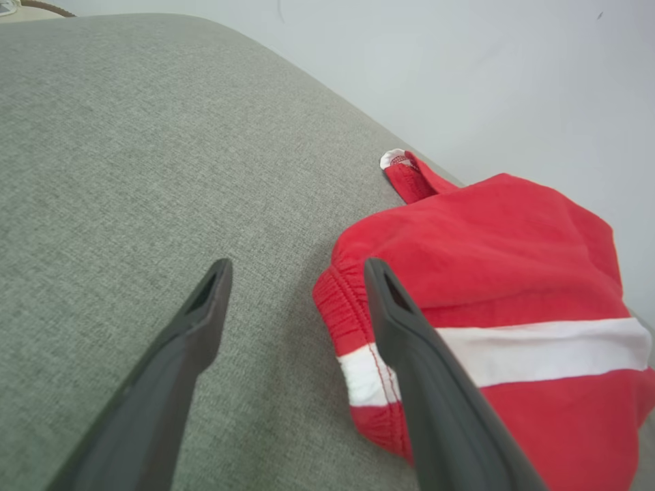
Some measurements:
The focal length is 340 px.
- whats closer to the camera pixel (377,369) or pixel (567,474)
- Pixel (377,369)
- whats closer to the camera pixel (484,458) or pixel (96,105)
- Pixel (484,458)
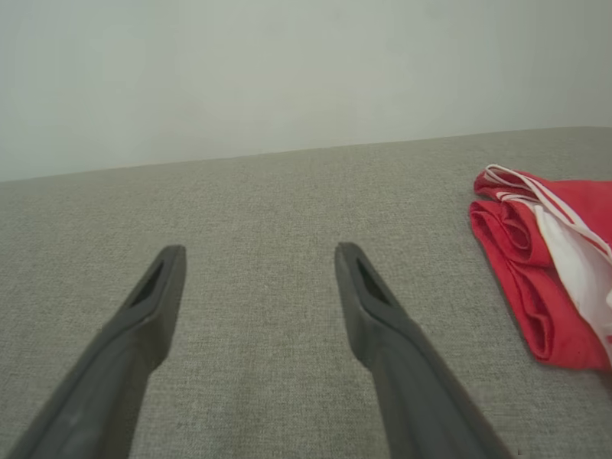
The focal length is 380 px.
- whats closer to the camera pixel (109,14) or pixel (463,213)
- Pixel (463,213)
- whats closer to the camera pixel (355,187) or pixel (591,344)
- Pixel (591,344)
